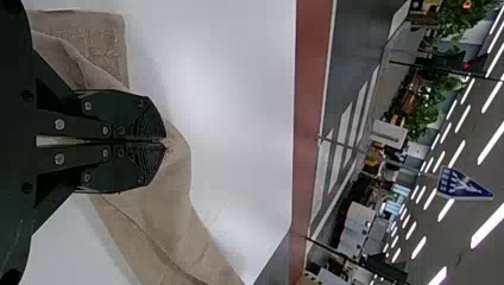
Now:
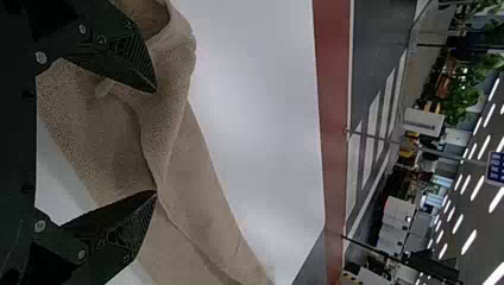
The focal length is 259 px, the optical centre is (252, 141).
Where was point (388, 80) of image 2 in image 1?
[360, 91]
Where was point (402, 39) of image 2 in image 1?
[376, 54]
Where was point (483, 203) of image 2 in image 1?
[433, 213]
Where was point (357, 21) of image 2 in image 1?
[336, 34]
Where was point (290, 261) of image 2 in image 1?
[255, 260]
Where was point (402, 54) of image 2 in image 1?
[375, 68]
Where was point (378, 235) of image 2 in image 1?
[339, 238]
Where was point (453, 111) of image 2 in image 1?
[416, 126]
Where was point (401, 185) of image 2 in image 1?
[364, 192]
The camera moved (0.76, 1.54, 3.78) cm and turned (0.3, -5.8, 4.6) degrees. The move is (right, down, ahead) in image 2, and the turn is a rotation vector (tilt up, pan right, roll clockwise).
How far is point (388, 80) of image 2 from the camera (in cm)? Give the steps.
In image 1: (360, 91)
Lens distortion: small
With the camera's turn undone = (360, 91) rotated by (-0.3, 5.8, -4.6) degrees = (387, 80)
Disparity in x = 387 - 388 = -1 px, too small to triangulate
Estimated depth ≈ 495.2 cm
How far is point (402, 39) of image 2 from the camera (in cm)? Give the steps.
In image 1: (376, 54)
Lens distortion: small
With the camera's turn undone = (376, 54) rotated by (-0.3, 5.8, -4.6) degrees = (402, 40)
Disparity in y = 40 - 39 = 1 px, too small to triangulate
Estimated depth ≈ 513.5 cm
